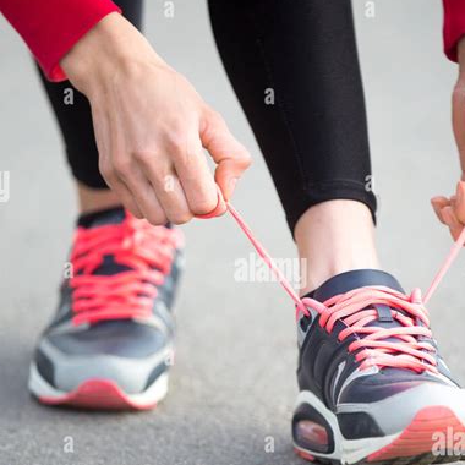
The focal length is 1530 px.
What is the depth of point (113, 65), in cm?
117.6
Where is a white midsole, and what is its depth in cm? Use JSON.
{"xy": [362, 446], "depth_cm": 119.3}
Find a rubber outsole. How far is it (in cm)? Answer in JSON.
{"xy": [416, 446], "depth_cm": 116.8}
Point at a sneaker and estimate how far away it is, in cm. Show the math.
Position in the image: (113, 317)
Endpoints: (86, 408), (137, 219)
Size in pixels = sqrt((137 - 86)**2 + (408 - 219)**2) = 196 px
Actual size ~ 19.2 cm
Distance from the camera = focal length * actual size / size in pixels = 1530 * 19.2 / 196 = 149.9 cm
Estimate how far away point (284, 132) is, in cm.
131.1
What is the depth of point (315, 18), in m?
1.309
